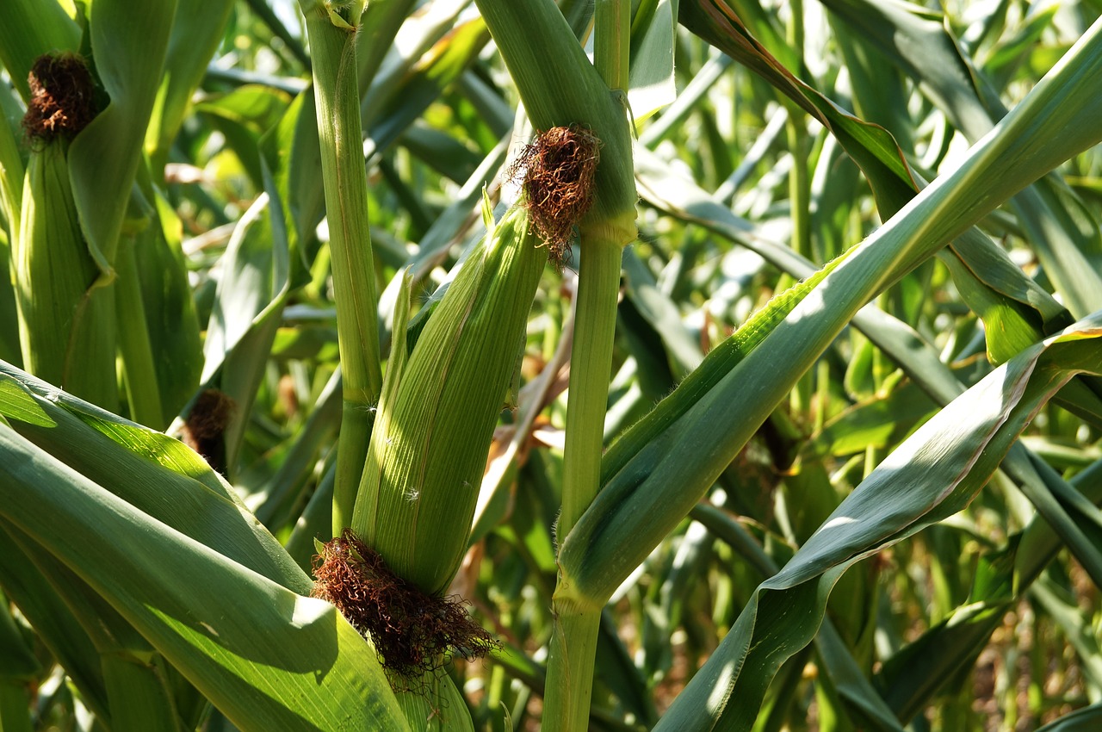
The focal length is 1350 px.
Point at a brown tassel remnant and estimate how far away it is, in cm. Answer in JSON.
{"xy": [397, 613], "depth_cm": 69.4}
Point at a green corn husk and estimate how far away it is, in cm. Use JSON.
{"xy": [448, 410], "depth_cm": 68.2}
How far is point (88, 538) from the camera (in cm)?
61.0
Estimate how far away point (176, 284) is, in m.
1.026
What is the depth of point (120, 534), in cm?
61.2
